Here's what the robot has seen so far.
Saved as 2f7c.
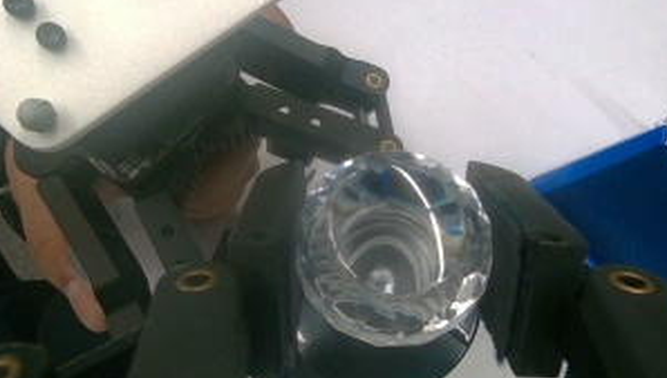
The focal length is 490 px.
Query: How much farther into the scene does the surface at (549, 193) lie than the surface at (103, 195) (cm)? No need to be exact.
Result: 7 centimeters, approximately.
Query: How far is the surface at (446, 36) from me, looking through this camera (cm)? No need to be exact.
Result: Depth: 32 centimeters.
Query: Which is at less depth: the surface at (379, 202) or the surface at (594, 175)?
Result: That's the surface at (379, 202).
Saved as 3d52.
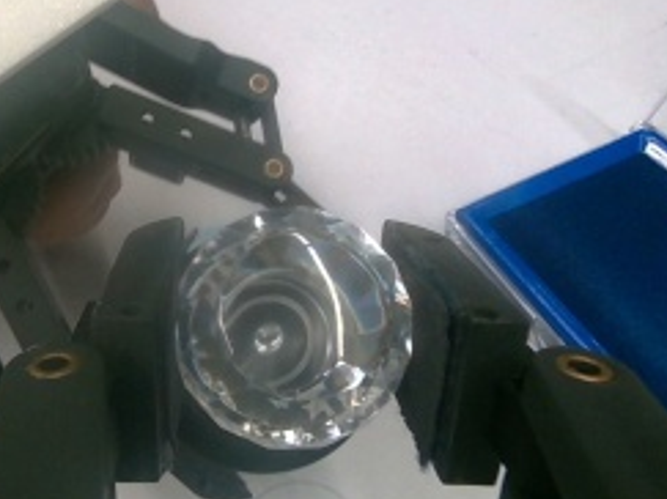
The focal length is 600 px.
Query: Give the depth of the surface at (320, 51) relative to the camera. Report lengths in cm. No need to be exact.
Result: 32 centimeters from the camera.
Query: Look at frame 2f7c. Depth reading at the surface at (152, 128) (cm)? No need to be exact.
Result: Close to 13 centimeters.
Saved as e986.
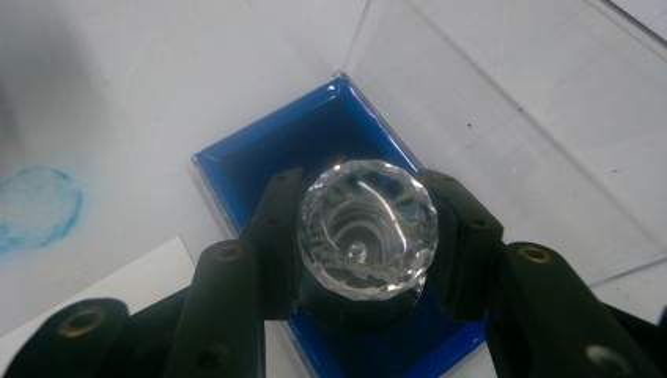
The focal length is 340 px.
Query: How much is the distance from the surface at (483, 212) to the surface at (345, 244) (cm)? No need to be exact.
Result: Approximately 3 centimeters.
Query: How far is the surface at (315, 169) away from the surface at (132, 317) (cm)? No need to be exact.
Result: Close to 10 centimeters.
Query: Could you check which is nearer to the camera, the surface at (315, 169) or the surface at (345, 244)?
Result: The surface at (345, 244) is closest.
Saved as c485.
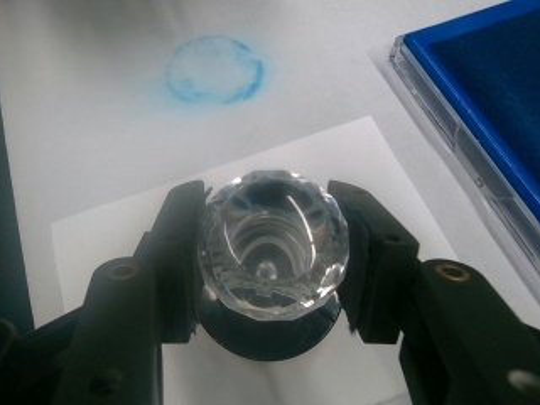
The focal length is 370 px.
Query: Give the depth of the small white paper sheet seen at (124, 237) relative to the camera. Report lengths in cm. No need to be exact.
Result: Estimated at 14 centimeters.
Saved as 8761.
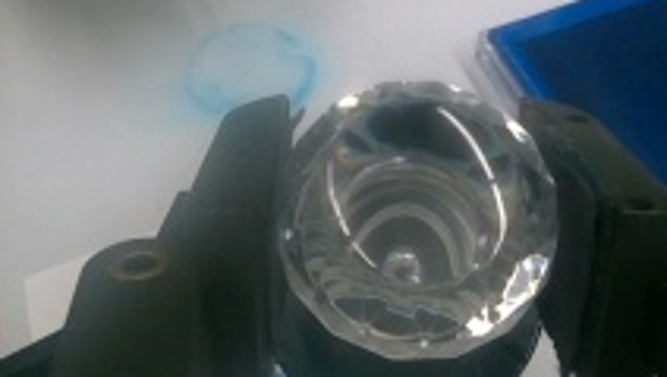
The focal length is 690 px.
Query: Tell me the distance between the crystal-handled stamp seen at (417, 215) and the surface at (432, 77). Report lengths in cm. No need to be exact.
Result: I'd say 18 centimeters.
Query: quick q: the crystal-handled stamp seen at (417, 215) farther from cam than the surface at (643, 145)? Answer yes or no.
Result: no
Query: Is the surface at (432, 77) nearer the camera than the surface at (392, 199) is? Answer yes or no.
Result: no
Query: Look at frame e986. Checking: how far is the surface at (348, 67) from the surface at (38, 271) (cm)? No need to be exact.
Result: Close to 18 centimeters.
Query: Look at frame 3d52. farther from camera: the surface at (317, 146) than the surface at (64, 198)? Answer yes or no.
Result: yes
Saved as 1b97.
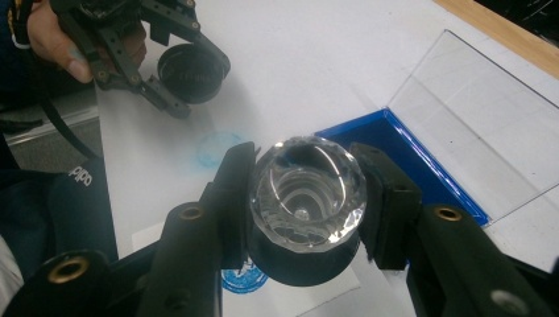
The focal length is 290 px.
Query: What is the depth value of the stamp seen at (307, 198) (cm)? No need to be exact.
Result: 8 centimeters, roughly.
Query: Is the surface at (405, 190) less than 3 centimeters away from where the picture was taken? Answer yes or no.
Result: no
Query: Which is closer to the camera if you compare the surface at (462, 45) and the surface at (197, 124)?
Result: The surface at (462, 45), by the look of it.
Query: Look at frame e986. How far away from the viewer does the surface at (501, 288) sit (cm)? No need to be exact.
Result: Depth: 7 centimeters.
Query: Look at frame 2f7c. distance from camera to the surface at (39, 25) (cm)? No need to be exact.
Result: It's roughly 8 centimeters from the lens.
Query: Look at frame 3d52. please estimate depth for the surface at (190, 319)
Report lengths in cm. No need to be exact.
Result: 8 centimeters, roughly.
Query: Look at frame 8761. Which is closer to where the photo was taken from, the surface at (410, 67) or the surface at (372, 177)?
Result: Should be the surface at (372, 177).
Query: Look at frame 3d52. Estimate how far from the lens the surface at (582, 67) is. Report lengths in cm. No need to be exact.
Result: It's about 30 centimeters away.
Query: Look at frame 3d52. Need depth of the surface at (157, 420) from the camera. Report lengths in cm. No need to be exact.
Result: 7 centimeters from the camera.
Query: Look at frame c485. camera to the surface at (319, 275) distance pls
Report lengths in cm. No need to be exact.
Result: The depth is 8 centimeters.
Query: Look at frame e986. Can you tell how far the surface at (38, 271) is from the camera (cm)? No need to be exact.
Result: 16 centimeters, roughly.
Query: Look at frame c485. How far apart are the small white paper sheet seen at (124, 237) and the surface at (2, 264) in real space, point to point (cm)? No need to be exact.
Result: They're about 9 centimeters apart.
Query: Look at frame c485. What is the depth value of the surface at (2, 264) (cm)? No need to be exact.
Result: Roughly 18 centimeters.
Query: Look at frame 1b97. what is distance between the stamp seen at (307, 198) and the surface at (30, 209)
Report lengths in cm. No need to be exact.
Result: Estimated: 33 centimeters.
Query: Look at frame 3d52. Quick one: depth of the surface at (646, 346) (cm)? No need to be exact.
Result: 20 centimeters, roughly.
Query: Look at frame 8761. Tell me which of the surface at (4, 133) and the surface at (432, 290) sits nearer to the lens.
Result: the surface at (432, 290)
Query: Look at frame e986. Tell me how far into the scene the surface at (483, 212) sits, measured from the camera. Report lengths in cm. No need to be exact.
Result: Approximately 8 centimeters.
